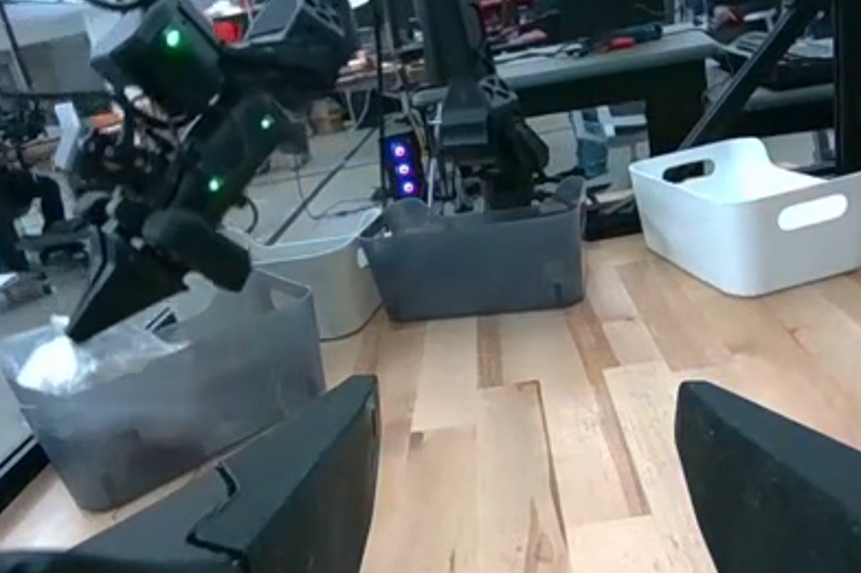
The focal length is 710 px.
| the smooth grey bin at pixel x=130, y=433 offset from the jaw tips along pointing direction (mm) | 252 |
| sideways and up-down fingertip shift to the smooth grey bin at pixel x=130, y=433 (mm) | left: 201, down: 162 |
